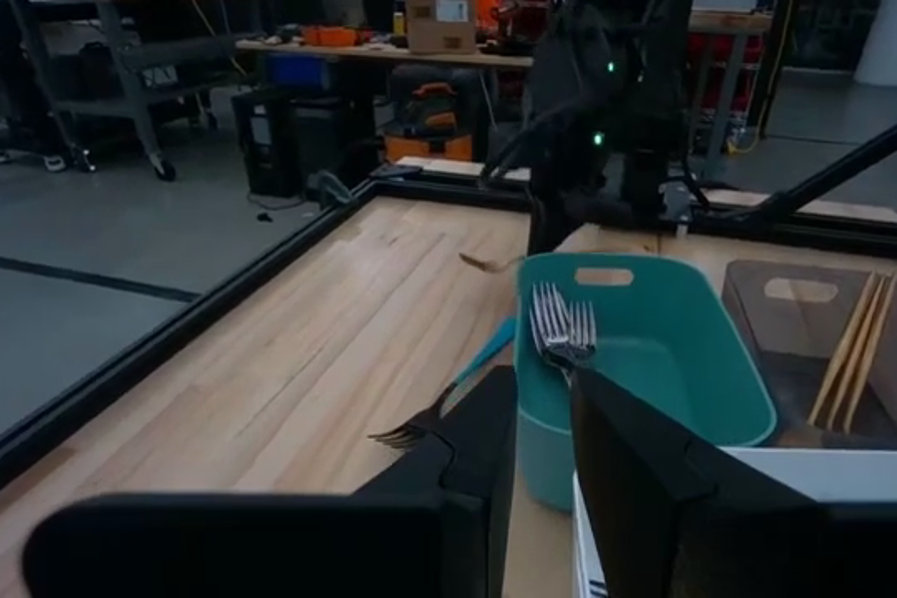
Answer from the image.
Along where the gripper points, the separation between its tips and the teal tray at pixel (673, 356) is 31.2 cm.
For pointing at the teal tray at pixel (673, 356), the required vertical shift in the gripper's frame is down.
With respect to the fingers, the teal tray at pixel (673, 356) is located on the right.
